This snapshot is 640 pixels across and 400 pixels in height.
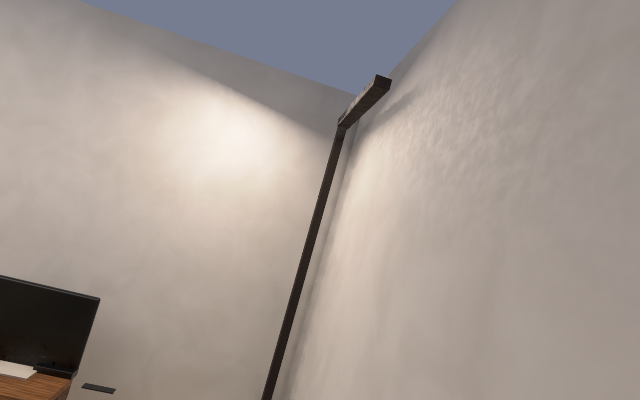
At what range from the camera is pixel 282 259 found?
113.59 inches

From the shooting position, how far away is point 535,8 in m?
1.03

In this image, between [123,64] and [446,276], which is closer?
[446,276]

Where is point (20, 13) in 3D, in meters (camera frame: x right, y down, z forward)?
(-2.106, -1.311, 2.655)

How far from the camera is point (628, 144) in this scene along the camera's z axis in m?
0.64

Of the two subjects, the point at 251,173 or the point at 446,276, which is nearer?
the point at 446,276

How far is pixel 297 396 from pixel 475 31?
7.391ft

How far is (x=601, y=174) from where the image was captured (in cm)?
67.7

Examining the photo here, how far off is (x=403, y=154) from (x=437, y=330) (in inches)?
35.81

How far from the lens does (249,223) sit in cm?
285.5

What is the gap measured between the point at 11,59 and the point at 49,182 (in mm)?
896

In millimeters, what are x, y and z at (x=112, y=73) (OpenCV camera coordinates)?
(-1505, -917, 2738)

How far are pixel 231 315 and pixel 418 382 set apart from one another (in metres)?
2.00

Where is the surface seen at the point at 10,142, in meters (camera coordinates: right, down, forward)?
(-2.142, -0.398, 2.613)

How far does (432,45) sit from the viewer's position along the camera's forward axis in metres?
1.79

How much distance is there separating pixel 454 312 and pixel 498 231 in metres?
0.25

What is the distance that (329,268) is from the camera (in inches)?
101.02

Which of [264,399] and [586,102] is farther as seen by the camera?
[264,399]

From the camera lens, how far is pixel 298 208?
292.0cm

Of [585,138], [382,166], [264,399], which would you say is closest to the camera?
[585,138]

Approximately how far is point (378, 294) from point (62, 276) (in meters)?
2.31

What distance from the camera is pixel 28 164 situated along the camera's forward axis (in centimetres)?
262.6

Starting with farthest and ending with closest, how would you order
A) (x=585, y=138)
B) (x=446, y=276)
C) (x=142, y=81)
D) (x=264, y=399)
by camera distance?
(x=142, y=81), (x=264, y=399), (x=446, y=276), (x=585, y=138)
